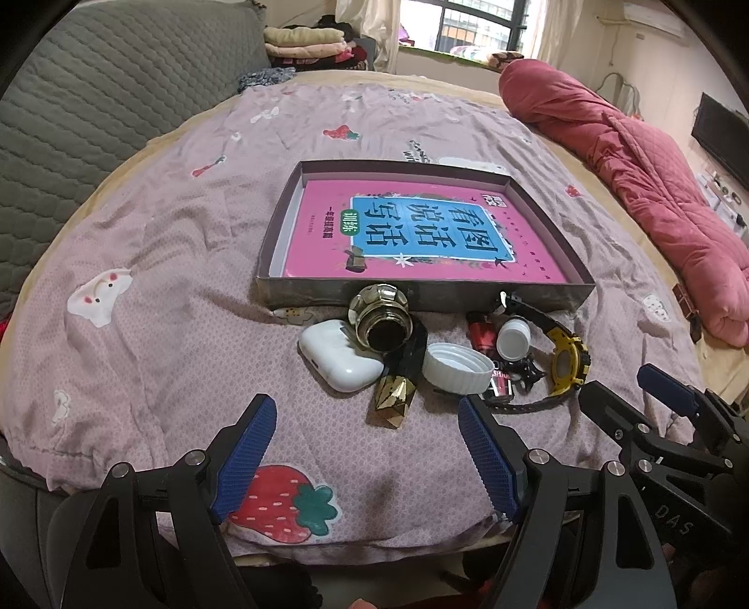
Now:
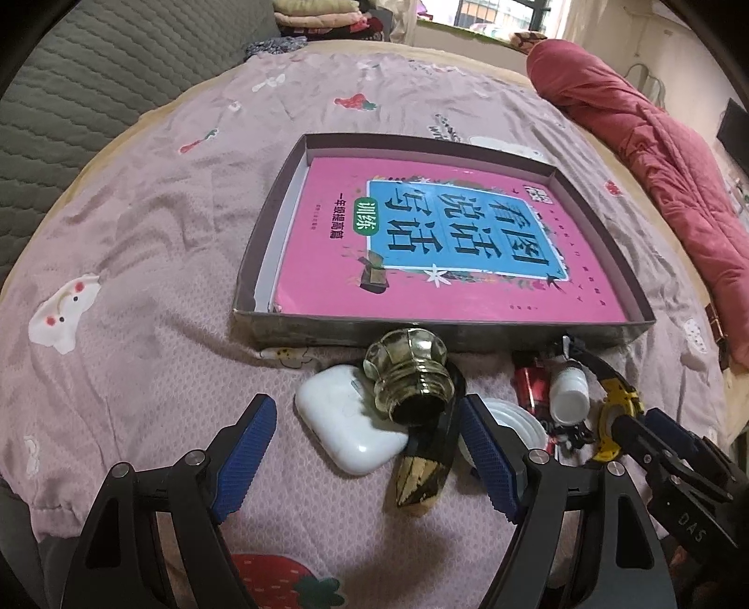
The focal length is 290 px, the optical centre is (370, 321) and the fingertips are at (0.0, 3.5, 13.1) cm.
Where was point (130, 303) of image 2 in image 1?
[165, 285]
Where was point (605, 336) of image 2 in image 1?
[546, 297]
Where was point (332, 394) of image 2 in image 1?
[325, 335]
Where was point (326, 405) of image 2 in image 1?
[321, 341]
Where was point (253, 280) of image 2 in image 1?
[268, 263]
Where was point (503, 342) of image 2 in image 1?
[458, 305]
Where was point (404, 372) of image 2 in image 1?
[374, 307]
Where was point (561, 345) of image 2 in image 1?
[499, 299]
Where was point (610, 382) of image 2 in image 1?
[554, 331]
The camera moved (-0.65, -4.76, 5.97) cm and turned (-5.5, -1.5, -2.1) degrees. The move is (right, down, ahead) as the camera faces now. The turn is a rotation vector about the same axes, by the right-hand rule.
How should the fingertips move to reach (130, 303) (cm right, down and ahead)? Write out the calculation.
Same point in image 1: (165, 285)
Lens distortion: too large to triangulate
Estimated depth ≈ 15.7 cm
Right of the camera ≈ -17.5 cm
Down from the camera ≈ -1.3 cm
Offset = (right, down, depth) - fingertips = (-17.5, -1.3, 15.7) - (0.0, 3.5, 13.1) = (-17.5, -4.8, 2.6) cm
Is that point where the fingertips would close? no
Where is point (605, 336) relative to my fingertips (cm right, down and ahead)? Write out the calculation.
Same point in image 1: (546, 297)
Lens distortion: too large to triangulate
Estimated depth ≈ 15.7 cm
Right of the camera ≈ 17.0 cm
Down from the camera ≈ 1.1 cm
Offset = (right, down, depth) - fingertips = (17.0, 1.1, 15.7) - (0.0, 3.5, 13.1) = (17.0, -2.4, 2.6) cm
Is that point where the fingertips would close? no
